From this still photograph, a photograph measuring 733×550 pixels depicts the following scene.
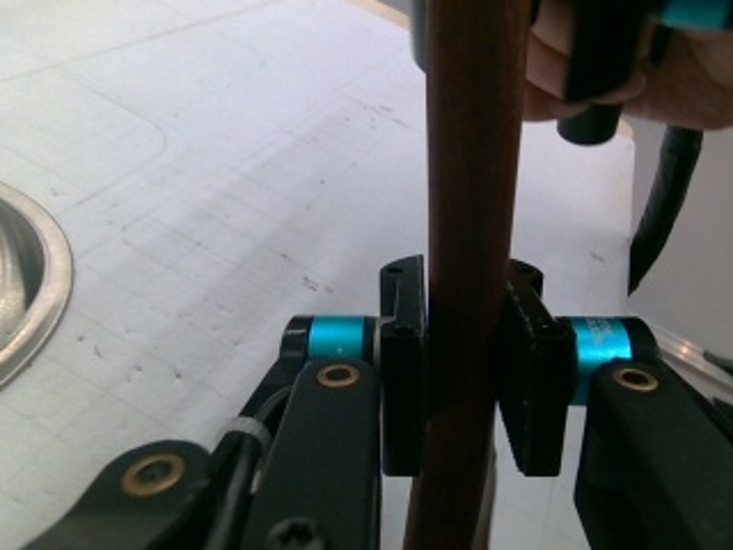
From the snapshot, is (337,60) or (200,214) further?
(337,60)

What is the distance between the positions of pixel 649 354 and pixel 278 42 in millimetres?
416

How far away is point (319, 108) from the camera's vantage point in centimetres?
36.0

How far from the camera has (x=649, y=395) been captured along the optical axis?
0.207ft

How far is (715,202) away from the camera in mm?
1981

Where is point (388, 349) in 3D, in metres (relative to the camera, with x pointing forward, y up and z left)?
(0.077, -0.011, -0.004)

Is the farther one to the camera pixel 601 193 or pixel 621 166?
pixel 621 166

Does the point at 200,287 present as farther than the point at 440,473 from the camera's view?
Yes

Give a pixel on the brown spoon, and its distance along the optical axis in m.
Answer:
[473,230], 0.077 m

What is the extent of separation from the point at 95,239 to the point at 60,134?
0.082 metres

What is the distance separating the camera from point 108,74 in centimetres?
32.1

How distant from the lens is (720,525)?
0.144 ft

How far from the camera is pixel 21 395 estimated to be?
0.580ft

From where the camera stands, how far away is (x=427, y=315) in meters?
0.087

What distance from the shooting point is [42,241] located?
218 millimetres

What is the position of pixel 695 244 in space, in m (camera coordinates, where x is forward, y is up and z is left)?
(1.682, 0.111, -1.178)

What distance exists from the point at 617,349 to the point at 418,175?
27.0 cm

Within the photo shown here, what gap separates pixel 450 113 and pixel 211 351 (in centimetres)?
16.3
